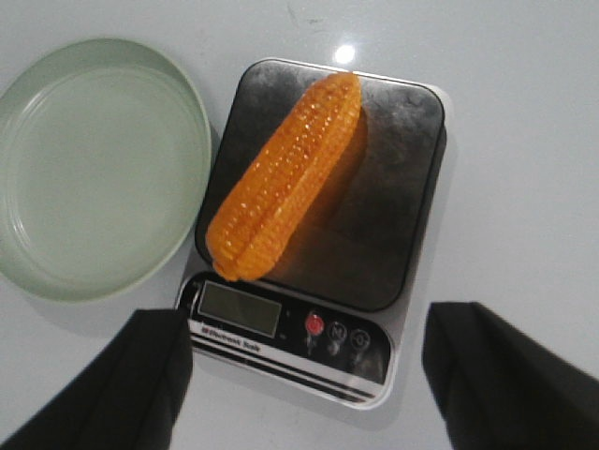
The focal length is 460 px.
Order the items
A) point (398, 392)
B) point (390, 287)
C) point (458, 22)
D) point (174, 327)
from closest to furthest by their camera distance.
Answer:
point (174, 327)
point (390, 287)
point (398, 392)
point (458, 22)

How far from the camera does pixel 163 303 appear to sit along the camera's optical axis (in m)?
0.337

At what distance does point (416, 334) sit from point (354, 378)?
52 mm

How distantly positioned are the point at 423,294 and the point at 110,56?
294 mm

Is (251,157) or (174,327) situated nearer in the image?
(174,327)

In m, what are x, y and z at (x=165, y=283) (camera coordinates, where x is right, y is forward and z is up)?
(-0.096, 0.339, -0.051)

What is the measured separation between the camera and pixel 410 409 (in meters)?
0.292

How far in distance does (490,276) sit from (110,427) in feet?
0.879

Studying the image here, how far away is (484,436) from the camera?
0.078m

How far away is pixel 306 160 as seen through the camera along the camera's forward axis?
0.256 m

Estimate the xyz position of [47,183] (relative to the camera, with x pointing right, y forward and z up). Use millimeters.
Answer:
(-198, 369, 24)

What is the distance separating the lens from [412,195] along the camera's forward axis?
27.7cm

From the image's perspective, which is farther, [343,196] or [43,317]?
[43,317]

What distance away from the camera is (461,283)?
0.979 ft

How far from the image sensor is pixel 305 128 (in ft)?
0.849

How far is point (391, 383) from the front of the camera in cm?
27.4

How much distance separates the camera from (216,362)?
323 millimetres

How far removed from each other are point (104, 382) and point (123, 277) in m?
0.260

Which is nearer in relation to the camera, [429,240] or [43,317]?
[429,240]

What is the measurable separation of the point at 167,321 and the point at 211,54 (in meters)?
0.298

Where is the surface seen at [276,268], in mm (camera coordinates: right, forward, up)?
(-12, 287, -34)

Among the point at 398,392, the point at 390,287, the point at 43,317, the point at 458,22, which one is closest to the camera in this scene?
the point at 390,287

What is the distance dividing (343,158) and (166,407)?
218mm
